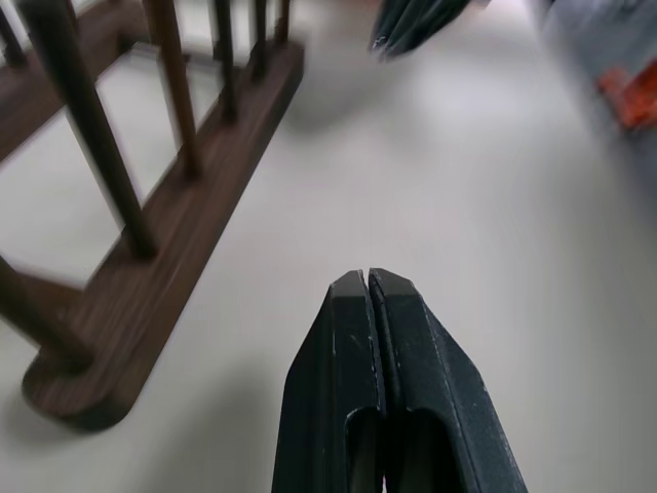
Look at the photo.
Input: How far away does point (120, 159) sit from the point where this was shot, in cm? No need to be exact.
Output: I'd say 10 centimetres.
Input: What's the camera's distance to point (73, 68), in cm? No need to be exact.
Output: Roughly 8 centimetres.
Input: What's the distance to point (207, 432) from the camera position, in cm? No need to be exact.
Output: The depth is 11 centimetres.
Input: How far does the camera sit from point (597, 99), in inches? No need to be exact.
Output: I'd say 10 inches.
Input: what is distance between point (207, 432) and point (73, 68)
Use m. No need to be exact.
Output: The distance is about 0.10 metres.
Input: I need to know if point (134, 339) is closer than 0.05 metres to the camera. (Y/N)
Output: N.
